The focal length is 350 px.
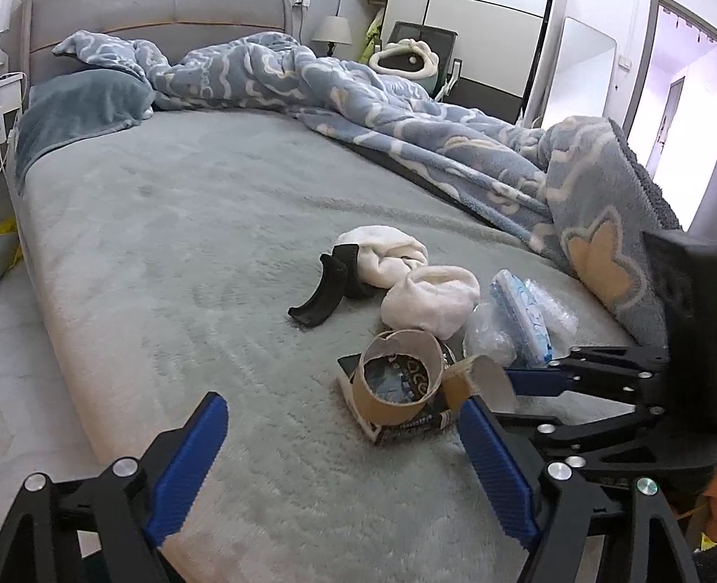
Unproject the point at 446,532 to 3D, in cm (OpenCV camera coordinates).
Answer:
(4.6, 12.0, 14.0)

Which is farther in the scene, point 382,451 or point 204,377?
point 204,377

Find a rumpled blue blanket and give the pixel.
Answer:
[400, 94]

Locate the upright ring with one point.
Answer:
(397, 382)

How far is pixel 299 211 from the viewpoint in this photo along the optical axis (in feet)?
1.24

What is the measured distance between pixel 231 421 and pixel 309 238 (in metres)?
0.20

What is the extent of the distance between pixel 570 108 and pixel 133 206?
8.222ft

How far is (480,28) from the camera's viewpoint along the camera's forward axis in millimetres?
1596

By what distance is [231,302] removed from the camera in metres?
0.25

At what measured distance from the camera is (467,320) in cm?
23.5

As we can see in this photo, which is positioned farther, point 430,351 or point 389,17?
point 389,17

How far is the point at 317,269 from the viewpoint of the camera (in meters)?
0.30

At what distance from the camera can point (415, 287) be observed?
0.729 ft

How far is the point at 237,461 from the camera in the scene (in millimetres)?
160

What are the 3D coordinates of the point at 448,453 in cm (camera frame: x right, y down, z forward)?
(5.2, 9.1, 17.7)

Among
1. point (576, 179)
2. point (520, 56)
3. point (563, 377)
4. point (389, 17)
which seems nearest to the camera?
point (563, 377)

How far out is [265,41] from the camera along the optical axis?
52.17 inches

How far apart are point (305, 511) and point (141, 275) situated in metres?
0.23

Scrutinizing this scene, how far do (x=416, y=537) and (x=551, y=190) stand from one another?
0.42 m
